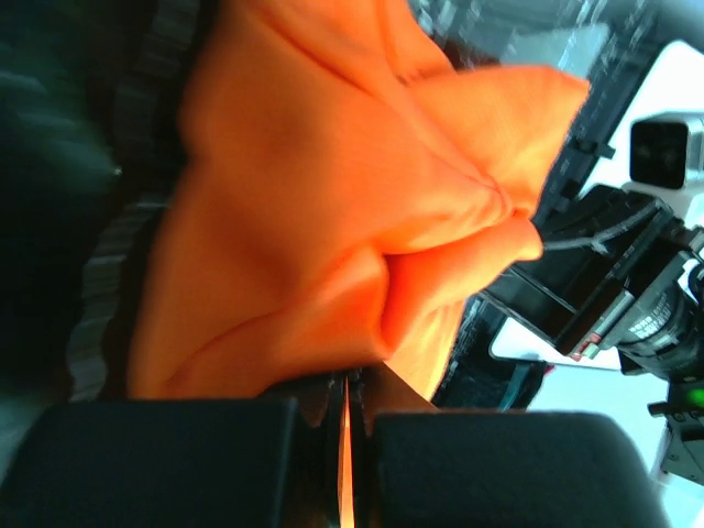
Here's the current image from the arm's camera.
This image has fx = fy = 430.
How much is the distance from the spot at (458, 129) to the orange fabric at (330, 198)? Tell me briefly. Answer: Roughly 6.6 cm.
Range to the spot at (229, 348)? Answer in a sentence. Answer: I'd estimate 8.5 cm.
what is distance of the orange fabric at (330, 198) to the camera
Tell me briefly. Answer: Estimated at 8.1 cm.
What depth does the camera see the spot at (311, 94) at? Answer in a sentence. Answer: It's roughly 7.7 cm from the lens.
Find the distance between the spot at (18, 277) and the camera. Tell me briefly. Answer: 6.8 cm.
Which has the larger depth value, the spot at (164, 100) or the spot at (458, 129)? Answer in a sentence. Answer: The spot at (458, 129) is the farther one.
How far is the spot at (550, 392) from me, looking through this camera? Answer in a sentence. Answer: It's about 67.3 cm away.
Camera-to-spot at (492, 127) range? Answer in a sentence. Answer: It's about 14.0 cm away.
